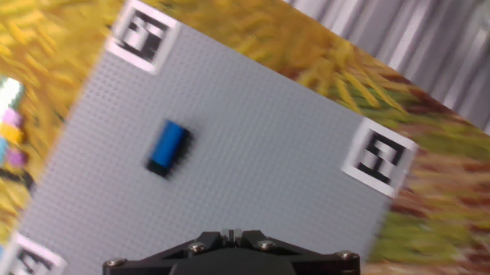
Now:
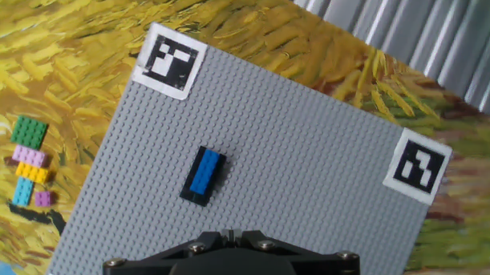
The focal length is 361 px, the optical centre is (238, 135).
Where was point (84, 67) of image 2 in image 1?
[64, 35]
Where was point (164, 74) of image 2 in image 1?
[138, 47]
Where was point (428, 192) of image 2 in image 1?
[389, 184]
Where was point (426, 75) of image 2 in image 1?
[392, 68]
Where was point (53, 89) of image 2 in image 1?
[33, 53]
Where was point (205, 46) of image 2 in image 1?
[177, 23]
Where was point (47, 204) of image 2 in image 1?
[20, 164]
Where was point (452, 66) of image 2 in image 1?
[420, 62]
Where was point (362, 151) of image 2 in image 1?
[323, 137]
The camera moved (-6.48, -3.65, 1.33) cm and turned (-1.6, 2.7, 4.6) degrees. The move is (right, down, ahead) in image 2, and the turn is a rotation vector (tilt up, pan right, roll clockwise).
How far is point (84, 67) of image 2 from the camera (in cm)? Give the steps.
Same point in image 1: (64, 35)
Lens distortion: small
With the camera's turn undone = (64, 35) rotated by (1.6, -2.7, -4.6) degrees = (33, 37)
Parallax in x = 33 - 84 = -51 px
Pixels from centre = 33 - 238 = -205 px
Depth = (focal length · move right - pixels from centre · move ahead) / parallax = (361 · (-6.48) - (-205) · 1.33) / (-51) = (-2339.28 - (-272.65)) / (-51) = -2066.63 / (-51) = 40.5 cm
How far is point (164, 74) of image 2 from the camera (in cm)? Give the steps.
Same point in image 1: (138, 47)
Lens distortion: small
With the camera's turn undone = (138, 47) rotated by (1.6, -2.7, -4.6) degrees = (111, 44)
Parallax in x = 111 - 164 = -53 px
Pixels from centre = 111 - 238 = -127 px
Depth = (focal length · move right - pixels from centre · move ahead) / parallax = (361 · (-6.48) - (-127) · 1.33) / (-53) = (-2339.28 - (-168.91)) / (-53) = -2170.37 / (-53) = 41.0 cm
